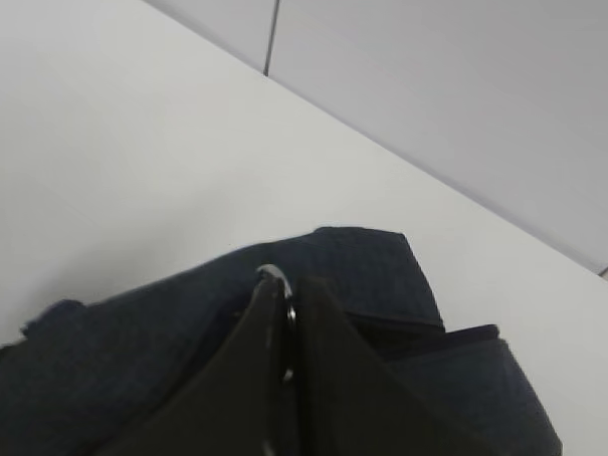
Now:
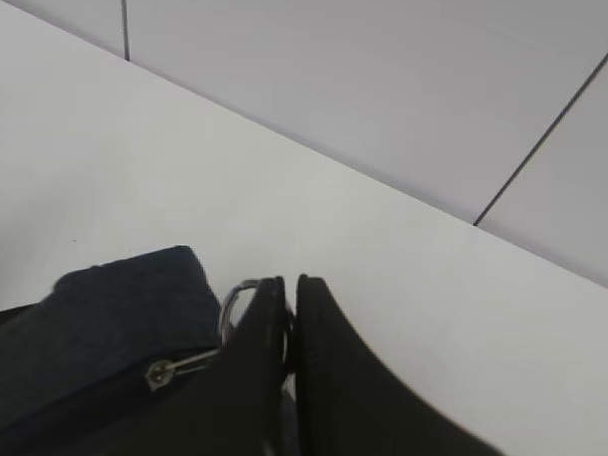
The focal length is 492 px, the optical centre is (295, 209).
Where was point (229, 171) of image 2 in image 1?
[361, 190]
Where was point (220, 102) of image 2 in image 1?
[352, 123]
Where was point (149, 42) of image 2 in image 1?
[294, 62]
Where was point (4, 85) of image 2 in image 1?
[161, 89]
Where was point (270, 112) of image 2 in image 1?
[403, 138]
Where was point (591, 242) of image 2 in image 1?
out of view
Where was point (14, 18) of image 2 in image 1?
[168, 28]
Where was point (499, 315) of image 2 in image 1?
out of view
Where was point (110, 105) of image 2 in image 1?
[252, 117]
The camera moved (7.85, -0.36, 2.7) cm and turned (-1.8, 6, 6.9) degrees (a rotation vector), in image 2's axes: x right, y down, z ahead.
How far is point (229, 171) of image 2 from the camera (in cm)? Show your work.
Match in image 1: (361, 190)
Lens distortion: small
Corrected for the turn = (361, 190) rotated by (1.8, -6, -6.9) degrees = (306, 170)
Disparity in x = 306 - 229 = 77 px
Pixels from centre = 306 - 295 = 11 px
Depth = (focal length * move right - pixels from centre * move ahead) / disparity = (492 * 7.85 - 11 * 2.7) / 77 = (3862.2 - 29.7) / 77 = 3832.5 / 77 = 49.8 cm
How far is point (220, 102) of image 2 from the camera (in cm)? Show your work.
Match in image 1: (352, 123)
Lens distortion: small
Corrected for the turn = (352, 123) rotated by (1.8, -6, -6.9) degrees = (289, 104)
Disparity in x = 289 - 220 = 69 px
Pixels from centre = 289 - 295 = -6 px
Depth = (focal length * move right - pixels from centre * move ahead) / disparity = (492 * 7.85 - (-6) * 2.7) / 69 = (3862.2 - (-16.2)) / 69 = 3878.4 / 69 = 56.2 cm
